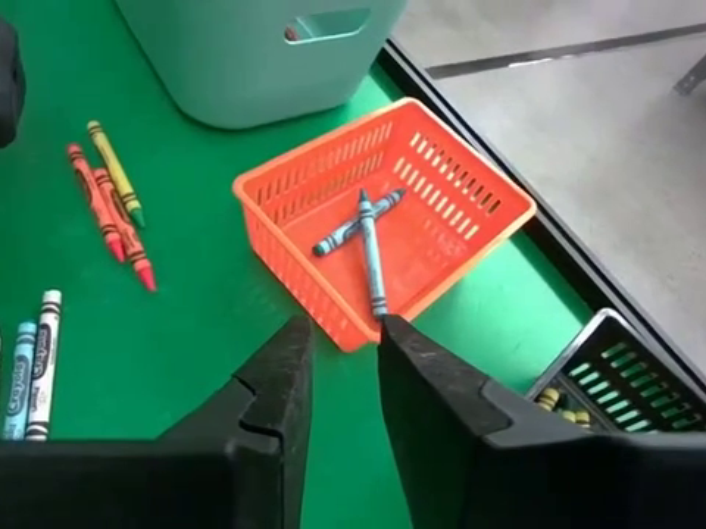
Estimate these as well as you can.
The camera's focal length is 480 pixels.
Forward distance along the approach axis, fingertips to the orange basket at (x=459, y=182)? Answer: 0.220 metres
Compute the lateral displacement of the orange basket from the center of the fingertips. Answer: Right by 0.089 metres
